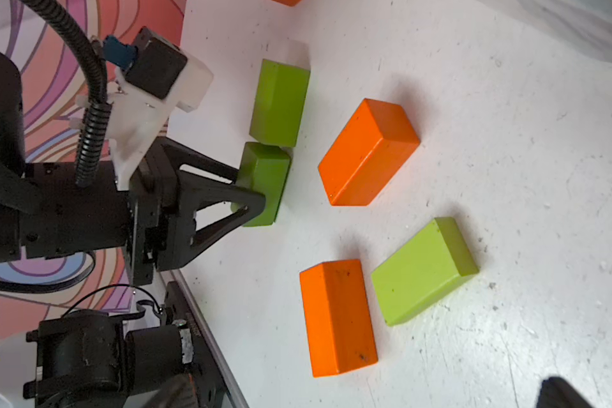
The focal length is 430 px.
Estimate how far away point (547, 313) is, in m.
0.183
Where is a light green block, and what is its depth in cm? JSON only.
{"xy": [431, 264], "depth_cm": 21.5}
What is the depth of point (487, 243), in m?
0.209
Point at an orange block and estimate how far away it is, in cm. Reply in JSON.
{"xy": [375, 145], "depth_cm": 23.3}
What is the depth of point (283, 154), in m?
0.353
